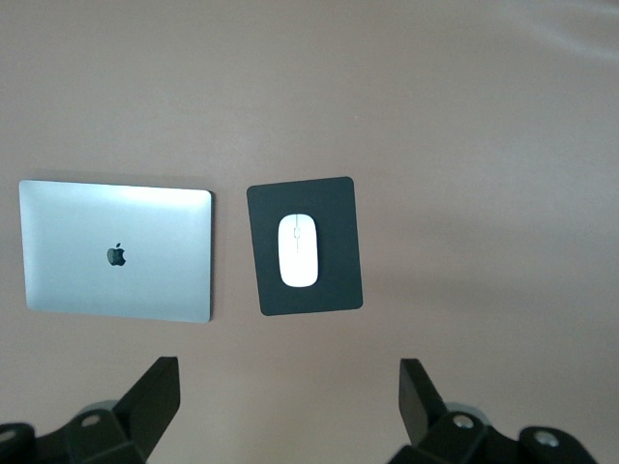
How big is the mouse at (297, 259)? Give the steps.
Physical span ~ 11.3 cm
Endpoints: (296, 213), (299, 287)
Apparent span = sqrt((299 - 296)**2 + (287 - 213)**2) = 74 px
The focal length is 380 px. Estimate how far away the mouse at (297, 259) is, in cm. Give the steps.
Depth = focal length * physical span / apparent span = 380 * 11.3 / 74 = 58.0 cm
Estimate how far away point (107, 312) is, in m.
0.607
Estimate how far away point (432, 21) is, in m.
0.532
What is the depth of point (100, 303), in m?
0.605
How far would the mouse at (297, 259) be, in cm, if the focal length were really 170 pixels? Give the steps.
Depth = focal length * physical span / apparent span = 170 * 11.3 / 74 = 26.0 cm
